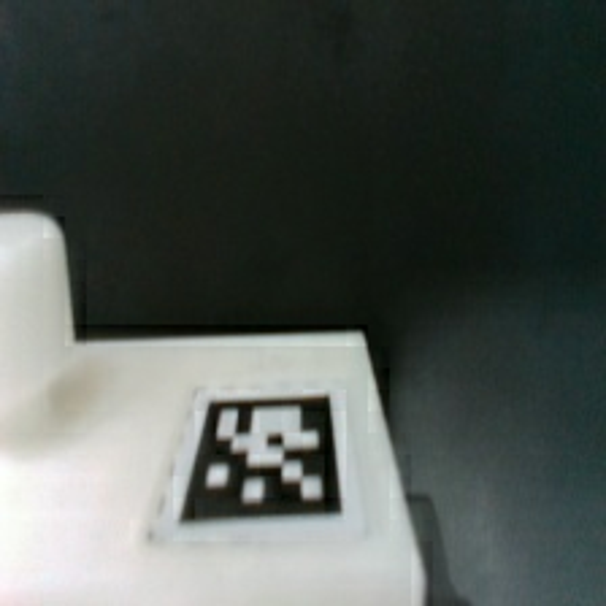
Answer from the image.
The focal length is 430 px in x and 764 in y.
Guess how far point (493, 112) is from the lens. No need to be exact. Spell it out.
Three inches.

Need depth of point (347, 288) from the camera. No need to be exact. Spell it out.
Four inches.

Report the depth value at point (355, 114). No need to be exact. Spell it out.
Three inches.

